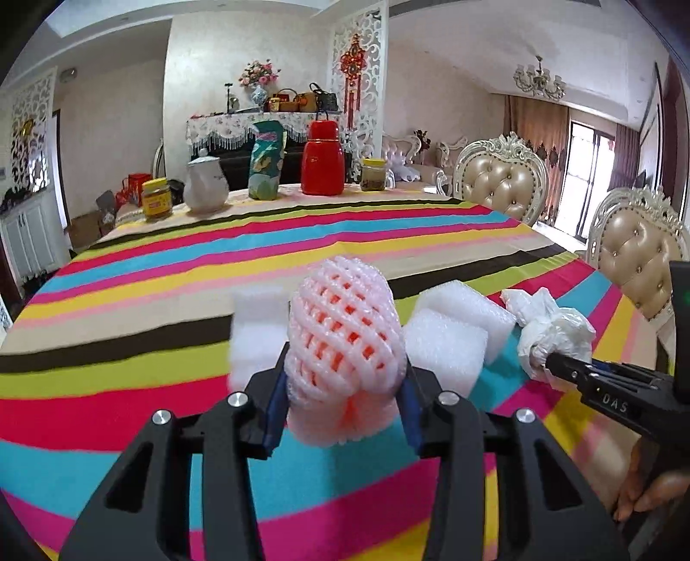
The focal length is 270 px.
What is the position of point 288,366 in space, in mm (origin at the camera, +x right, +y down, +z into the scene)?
(-21, 31, 96)

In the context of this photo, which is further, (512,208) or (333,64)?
(333,64)

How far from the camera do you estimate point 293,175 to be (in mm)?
2275

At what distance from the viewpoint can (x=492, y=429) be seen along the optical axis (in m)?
0.063

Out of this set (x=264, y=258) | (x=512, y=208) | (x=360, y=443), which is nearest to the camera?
(x=360, y=443)

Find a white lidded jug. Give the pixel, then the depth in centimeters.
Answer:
(205, 185), 55.9 centimeters

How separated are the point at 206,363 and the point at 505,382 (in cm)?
27.9

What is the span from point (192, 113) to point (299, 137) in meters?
1.116

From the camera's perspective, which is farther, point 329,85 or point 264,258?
point 329,85

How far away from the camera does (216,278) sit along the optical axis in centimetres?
34.2

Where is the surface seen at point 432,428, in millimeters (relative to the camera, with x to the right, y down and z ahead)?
(27, 44, 70)

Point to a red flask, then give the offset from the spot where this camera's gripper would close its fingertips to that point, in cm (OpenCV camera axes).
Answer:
[322,158], offset (-6.7, -40.9, 59.8)

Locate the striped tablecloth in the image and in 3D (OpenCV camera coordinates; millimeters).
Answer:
[302, 241], at (-76, -75, 461)

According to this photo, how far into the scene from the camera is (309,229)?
1.685 ft

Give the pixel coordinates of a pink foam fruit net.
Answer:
[345,340]

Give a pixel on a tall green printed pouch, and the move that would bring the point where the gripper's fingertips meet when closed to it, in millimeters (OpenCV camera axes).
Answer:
(266, 161), offset (-220, -382, 540)

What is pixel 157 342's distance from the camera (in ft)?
0.738

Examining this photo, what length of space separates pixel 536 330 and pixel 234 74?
2939 mm

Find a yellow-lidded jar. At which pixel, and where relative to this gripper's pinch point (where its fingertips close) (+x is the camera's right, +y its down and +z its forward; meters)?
(155,199), offset (-0.508, -0.264, 0.425)

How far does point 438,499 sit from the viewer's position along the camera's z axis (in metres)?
0.045

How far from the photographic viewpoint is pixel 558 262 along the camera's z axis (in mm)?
477

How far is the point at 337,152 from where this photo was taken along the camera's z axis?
29.15 inches

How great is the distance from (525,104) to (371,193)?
5478mm
